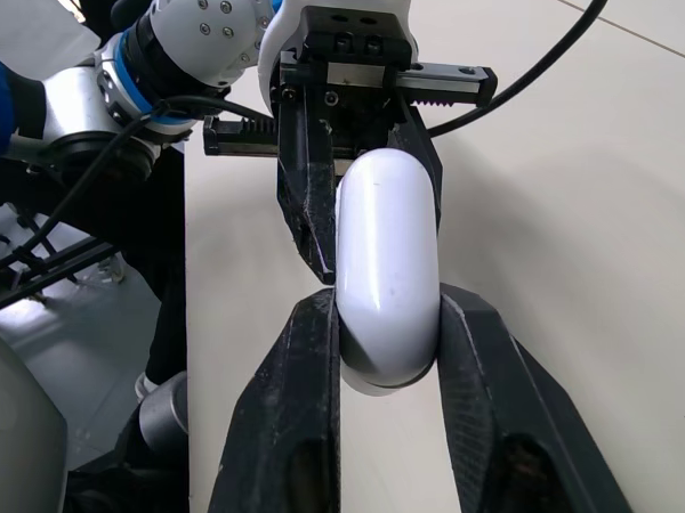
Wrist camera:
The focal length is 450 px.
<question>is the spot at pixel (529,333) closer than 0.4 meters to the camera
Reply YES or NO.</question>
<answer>YES</answer>
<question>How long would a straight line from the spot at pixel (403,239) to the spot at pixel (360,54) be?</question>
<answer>Just about 9.2 centimeters.</answer>
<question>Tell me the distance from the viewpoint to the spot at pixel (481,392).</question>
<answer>About 6.4 centimeters from the camera.</answer>
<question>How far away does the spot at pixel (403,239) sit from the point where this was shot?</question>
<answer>I'd estimate 8.7 centimeters.</answer>
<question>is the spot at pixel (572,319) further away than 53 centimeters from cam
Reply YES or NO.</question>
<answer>NO</answer>
